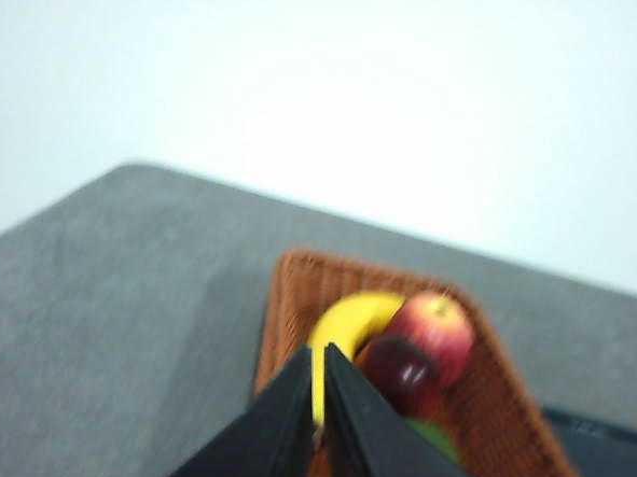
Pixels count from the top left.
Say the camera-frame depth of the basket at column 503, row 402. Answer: 36.1 centimetres.
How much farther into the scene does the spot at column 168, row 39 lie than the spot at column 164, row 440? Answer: 37.5 centimetres.
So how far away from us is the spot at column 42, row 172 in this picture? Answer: 76.6 centimetres.
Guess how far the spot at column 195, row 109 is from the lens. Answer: 73.1 centimetres.
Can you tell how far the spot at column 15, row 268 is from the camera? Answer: 43.7 centimetres.
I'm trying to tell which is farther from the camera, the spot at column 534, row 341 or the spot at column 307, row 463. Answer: The spot at column 534, row 341.
